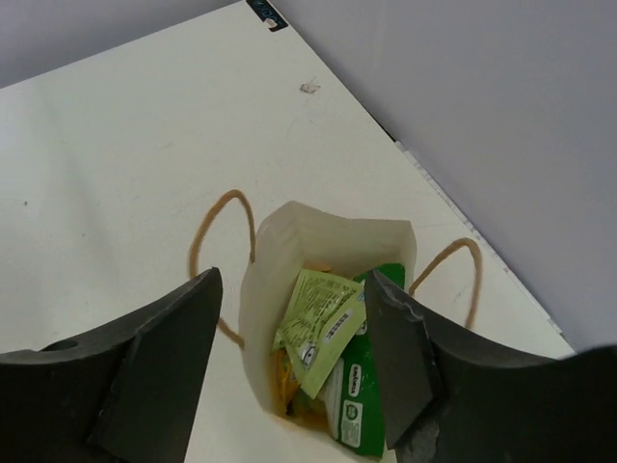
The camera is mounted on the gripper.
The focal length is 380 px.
Question: the depth at the point at (159, 244)?
1. 165.0cm 2. 109.3cm 3. 72.4cm 4. 48.0cm
Answer: 4

Question: Please tell me the depth of the point at (289, 333) as seen from the camera.
1. 50.7cm 2. 29.9cm
Answer: 2

Question: What's the distance to the point at (483, 73) from the camera position?
1. 134.5cm 2. 36.7cm 3. 70.3cm
Answer: 2

Question: Could you estimate how far the point at (494, 45) is from the camera?
1. 16.7cm 2. 70.3cm 3. 34.2cm 4. 8.1cm
Answer: 3

Question: How far is the point at (173, 313) from me, looking through this camera?
1. 9.7cm 2. 19.1cm
Answer: 1

